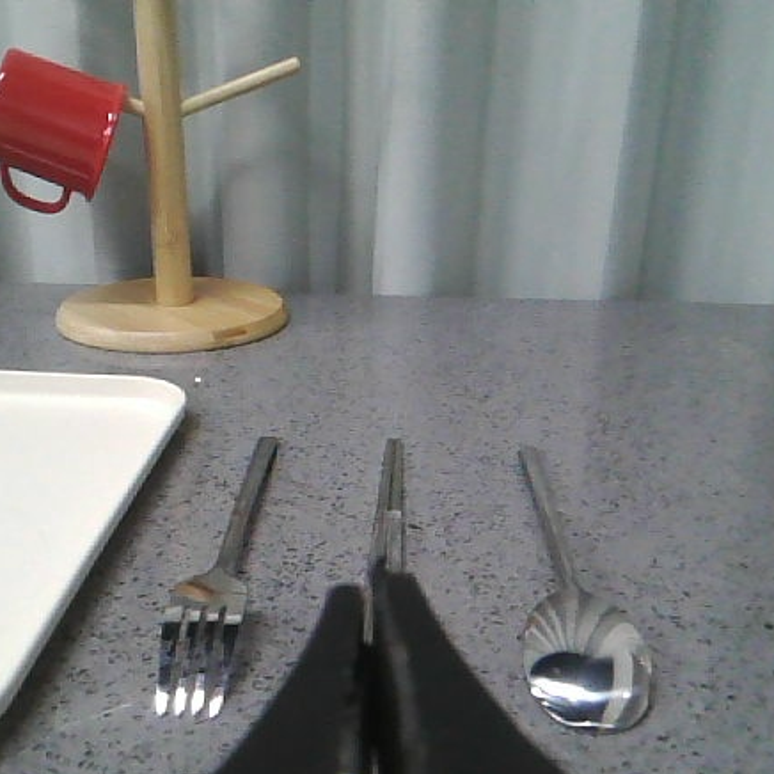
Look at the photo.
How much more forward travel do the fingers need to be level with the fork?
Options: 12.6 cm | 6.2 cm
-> 12.6 cm
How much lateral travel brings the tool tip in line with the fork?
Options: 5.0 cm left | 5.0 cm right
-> 5.0 cm left
